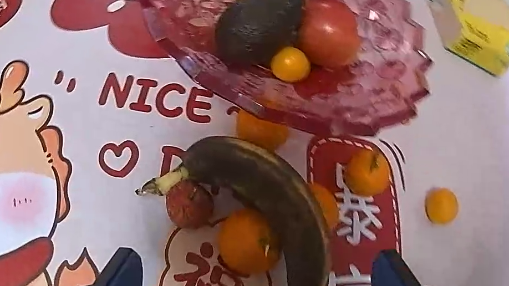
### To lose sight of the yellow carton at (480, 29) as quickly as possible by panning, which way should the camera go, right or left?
Left.

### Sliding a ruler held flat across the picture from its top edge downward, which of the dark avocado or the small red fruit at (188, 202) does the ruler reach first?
The dark avocado.

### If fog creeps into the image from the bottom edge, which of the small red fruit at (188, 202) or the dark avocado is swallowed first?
The small red fruit.

